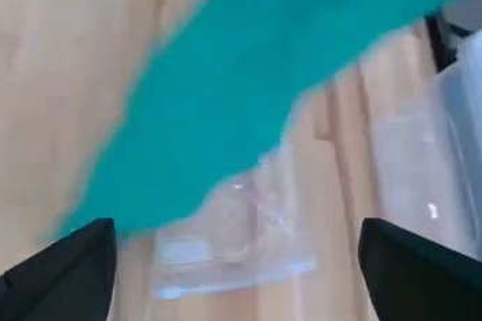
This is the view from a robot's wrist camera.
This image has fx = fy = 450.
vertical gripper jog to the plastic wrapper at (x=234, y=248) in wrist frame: down by 16 cm
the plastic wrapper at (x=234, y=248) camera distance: 40 cm
